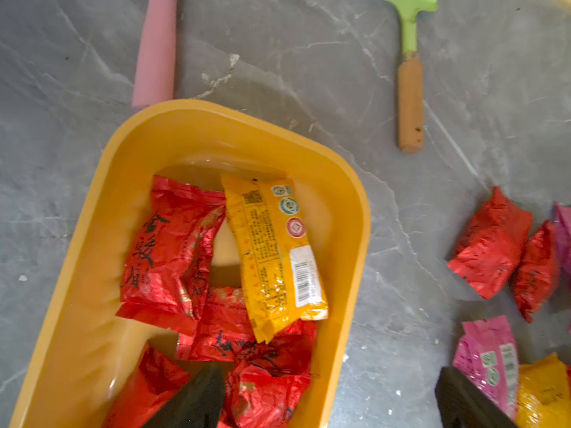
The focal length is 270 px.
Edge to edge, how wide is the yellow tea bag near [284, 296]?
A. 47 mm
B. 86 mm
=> A. 47 mm
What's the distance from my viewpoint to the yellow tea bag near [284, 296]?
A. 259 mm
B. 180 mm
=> B. 180 mm
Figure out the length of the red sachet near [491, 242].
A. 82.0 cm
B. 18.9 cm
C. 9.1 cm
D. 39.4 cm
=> C. 9.1 cm
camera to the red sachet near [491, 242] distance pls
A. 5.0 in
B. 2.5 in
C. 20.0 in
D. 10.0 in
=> D. 10.0 in
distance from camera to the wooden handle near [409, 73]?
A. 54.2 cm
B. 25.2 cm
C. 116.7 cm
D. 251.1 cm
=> B. 25.2 cm
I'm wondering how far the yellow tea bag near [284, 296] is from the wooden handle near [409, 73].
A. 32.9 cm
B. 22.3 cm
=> B. 22.3 cm
